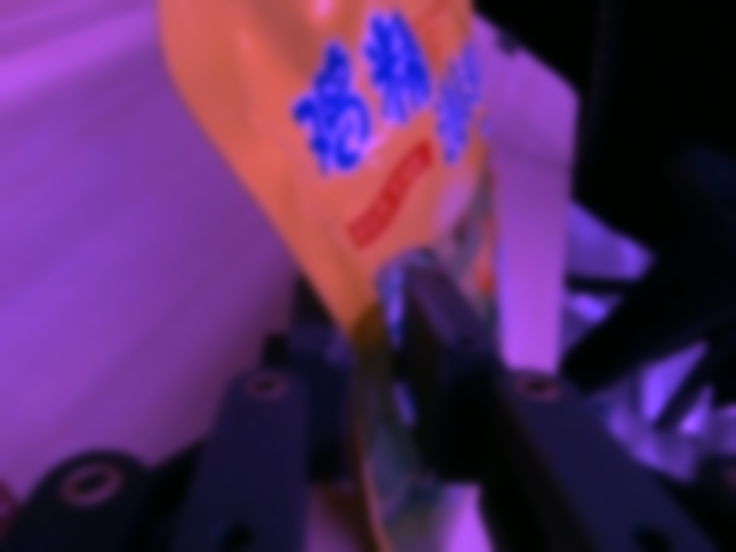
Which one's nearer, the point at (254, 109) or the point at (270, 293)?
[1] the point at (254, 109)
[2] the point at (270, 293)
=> 1
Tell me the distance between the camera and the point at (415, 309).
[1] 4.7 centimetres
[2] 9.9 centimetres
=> 2
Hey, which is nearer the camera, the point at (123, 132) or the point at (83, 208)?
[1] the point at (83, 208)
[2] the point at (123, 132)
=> 1
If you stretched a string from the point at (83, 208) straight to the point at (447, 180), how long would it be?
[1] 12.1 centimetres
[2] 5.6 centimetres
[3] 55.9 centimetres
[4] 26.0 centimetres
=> 1
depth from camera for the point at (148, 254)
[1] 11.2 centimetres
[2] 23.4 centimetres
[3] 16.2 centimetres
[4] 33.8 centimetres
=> 3
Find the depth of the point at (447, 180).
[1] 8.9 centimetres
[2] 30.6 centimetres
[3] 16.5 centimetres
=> 3
